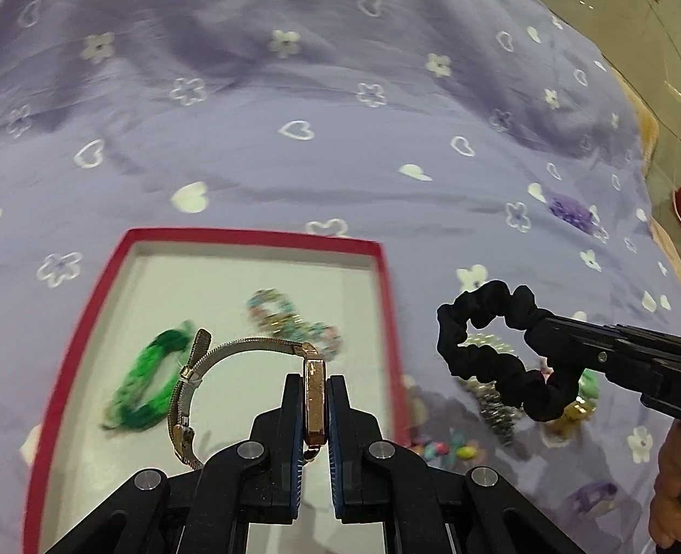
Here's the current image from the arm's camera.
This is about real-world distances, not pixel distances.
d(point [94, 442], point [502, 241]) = 40.7 centimeters
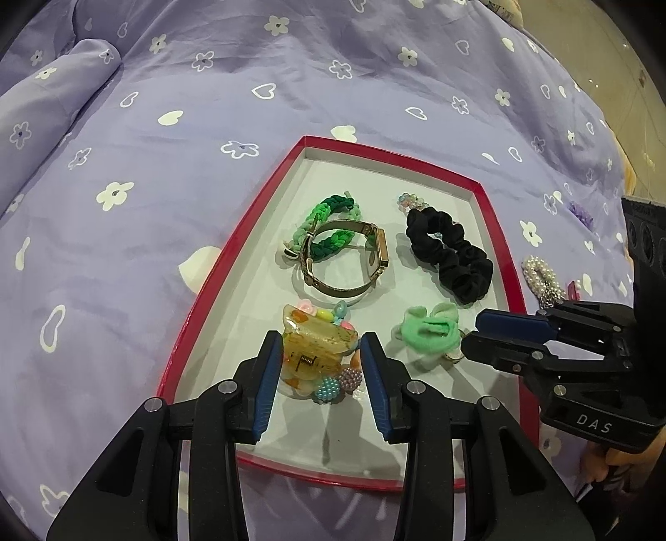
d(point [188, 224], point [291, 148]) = 14.7 centimeters
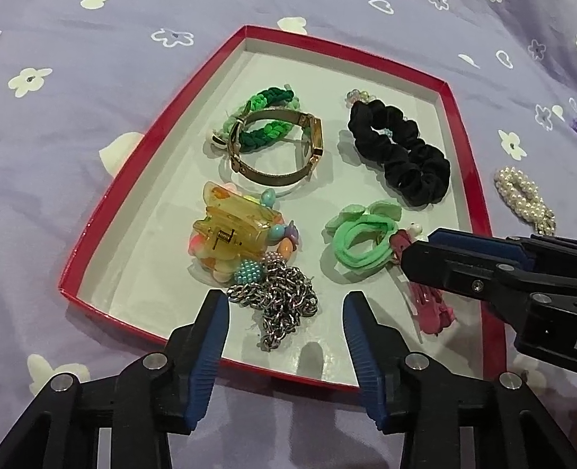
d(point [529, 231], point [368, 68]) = 21.5 centimeters
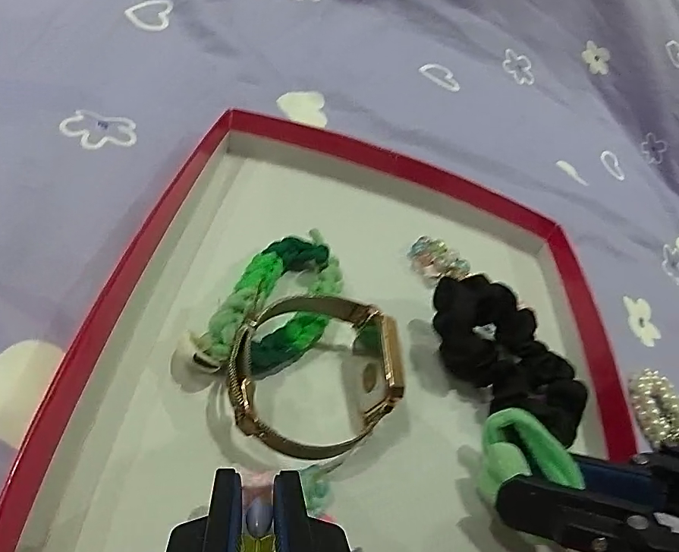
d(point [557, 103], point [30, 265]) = 52.0 centimeters
